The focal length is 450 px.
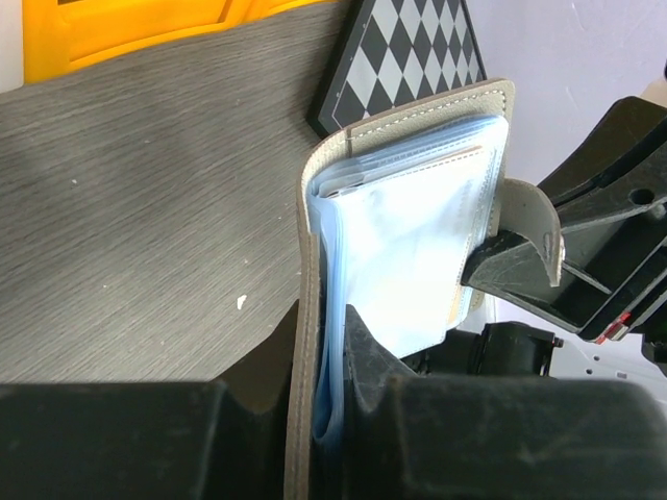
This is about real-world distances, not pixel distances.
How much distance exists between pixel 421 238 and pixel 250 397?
0.308ft

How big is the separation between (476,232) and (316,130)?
0.699 feet

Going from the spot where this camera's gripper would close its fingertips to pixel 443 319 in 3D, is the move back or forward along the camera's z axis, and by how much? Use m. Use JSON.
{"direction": "forward", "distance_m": 0.032}

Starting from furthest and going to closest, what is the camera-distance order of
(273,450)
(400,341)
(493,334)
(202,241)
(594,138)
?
(493,334) → (202,241) → (594,138) → (400,341) → (273,450)

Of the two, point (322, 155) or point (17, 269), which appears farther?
point (17, 269)

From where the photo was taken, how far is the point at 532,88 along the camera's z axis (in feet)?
2.096

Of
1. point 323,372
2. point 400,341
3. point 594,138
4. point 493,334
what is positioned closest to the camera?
point 323,372

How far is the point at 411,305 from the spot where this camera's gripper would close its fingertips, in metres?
0.038

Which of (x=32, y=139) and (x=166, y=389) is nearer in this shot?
(x=166, y=389)

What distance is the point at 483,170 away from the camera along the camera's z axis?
0.146m

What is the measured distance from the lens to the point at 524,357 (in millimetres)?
481

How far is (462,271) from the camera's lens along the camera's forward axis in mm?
171

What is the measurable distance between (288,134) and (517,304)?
8.13 inches

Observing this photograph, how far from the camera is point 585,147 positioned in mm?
202

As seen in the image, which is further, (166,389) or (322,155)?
(322,155)

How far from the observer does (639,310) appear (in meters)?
0.202

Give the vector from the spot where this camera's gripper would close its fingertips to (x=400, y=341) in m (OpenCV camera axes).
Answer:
(0.031, 0.017, 0.027)

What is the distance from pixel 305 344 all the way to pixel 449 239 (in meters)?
0.086

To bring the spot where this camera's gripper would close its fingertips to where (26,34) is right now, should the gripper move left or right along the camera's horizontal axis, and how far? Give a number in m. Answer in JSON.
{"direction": "left", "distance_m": 0.095}

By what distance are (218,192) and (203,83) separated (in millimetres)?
64

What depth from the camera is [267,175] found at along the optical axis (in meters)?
0.316

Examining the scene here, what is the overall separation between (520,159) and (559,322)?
560 millimetres

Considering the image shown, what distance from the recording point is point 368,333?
107 millimetres

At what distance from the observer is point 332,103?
33.9 cm

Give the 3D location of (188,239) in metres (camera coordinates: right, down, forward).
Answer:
(-0.086, -0.006, 0.264)

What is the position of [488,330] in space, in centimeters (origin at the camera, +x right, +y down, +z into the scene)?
(17.9, 9.3, 52.2)

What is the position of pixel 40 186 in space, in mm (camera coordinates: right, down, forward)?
(-129, -28, 195)
